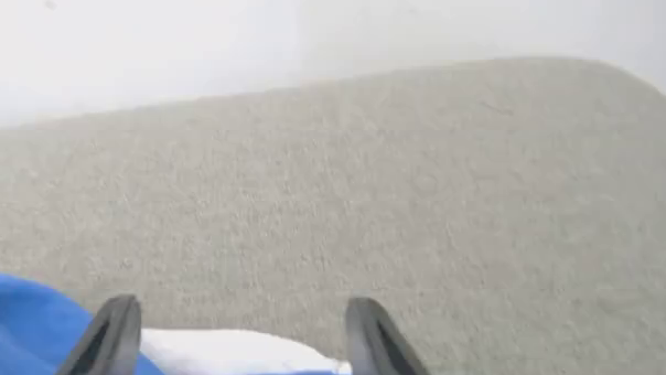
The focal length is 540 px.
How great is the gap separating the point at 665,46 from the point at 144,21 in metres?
0.503

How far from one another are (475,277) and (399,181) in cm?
7.6

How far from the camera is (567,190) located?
303mm

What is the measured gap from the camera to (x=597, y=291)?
0.808 feet

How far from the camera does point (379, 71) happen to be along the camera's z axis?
55.7cm

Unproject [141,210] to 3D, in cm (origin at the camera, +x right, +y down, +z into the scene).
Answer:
(-10.4, 1.2, 28.5)

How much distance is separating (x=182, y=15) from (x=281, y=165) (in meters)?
0.245

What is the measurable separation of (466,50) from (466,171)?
28.1 cm

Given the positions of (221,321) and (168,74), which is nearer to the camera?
(221,321)

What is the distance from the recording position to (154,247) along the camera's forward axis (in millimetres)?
260

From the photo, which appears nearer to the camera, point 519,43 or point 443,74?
point 443,74

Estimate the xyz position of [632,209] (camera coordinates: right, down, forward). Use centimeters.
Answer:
(14.6, 1.2, 29.3)

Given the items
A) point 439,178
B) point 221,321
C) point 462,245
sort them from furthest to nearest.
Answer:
point 439,178
point 462,245
point 221,321

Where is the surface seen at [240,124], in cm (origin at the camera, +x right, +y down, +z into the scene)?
(-6.2, -4.2, 36.7)

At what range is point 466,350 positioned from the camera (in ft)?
0.715

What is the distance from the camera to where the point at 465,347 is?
0.219m

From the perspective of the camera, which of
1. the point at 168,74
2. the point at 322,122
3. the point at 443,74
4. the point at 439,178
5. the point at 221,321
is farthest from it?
the point at 168,74

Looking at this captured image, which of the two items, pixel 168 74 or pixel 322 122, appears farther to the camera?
pixel 168 74

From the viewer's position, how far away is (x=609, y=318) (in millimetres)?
235

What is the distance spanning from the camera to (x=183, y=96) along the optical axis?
1.754 feet

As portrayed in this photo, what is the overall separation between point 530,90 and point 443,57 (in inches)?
6.98

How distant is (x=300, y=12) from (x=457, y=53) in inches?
6.23

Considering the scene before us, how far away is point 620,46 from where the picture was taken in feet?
1.925
